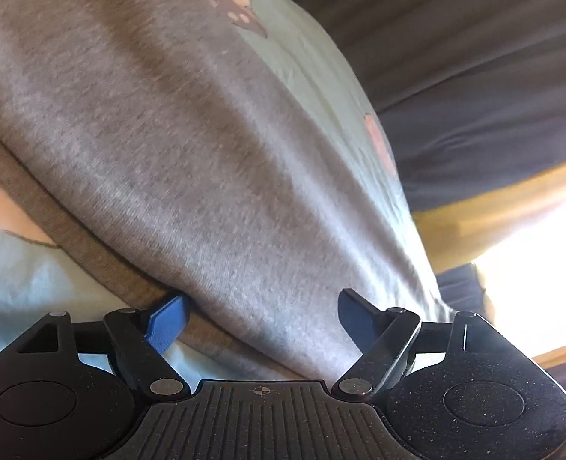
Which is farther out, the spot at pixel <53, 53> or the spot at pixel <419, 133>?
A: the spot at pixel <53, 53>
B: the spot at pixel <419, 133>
B
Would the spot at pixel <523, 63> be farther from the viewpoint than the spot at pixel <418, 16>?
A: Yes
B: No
B
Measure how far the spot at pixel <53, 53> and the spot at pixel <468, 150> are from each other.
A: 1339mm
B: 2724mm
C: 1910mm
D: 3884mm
A
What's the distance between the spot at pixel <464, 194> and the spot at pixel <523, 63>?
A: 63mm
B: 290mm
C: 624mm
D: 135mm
C
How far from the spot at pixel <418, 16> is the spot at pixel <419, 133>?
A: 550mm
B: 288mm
A
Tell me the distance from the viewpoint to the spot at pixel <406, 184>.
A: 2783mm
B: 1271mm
B
